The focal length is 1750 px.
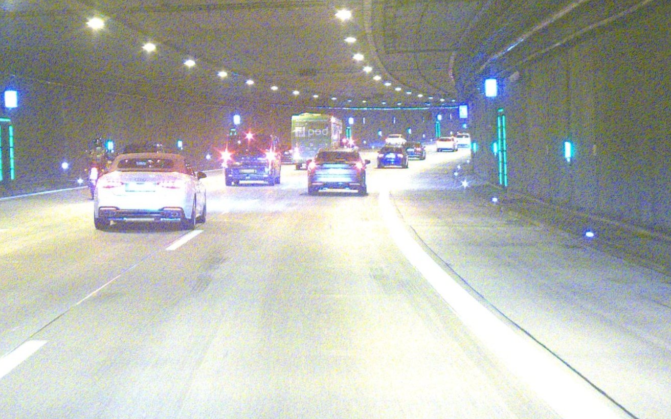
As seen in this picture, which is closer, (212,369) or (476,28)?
(212,369)

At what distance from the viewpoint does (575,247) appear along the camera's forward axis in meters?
26.6

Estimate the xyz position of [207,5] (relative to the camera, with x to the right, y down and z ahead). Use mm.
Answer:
(-3300, -5246, 45090)

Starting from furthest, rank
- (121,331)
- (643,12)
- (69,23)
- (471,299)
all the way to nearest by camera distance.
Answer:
(69,23) → (643,12) → (471,299) → (121,331)

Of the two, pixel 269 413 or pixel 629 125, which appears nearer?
pixel 269 413

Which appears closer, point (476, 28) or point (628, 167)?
point (628, 167)

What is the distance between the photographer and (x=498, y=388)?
11197 mm

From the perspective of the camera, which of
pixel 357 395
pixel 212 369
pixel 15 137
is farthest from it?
pixel 15 137

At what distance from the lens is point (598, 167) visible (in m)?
34.7

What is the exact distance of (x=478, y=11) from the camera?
4942 centimetres

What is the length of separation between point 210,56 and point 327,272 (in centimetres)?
4727

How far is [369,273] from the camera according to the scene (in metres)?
20.6

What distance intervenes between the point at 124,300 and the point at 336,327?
3.05 m

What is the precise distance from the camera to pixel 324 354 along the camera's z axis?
501 inches

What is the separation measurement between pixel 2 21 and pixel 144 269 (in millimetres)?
27942

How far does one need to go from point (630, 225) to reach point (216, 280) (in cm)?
1277

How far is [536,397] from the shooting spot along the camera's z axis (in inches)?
419

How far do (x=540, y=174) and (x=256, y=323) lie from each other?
1277 inches

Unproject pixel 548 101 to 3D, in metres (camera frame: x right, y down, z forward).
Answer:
(5.36, -2.70, 44.19)

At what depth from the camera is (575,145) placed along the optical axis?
38.4 meters

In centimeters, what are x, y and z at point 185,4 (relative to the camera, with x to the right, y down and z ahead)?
(-371, -503, 4305)

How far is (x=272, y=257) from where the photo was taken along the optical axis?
23536 mm

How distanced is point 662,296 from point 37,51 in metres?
42.4
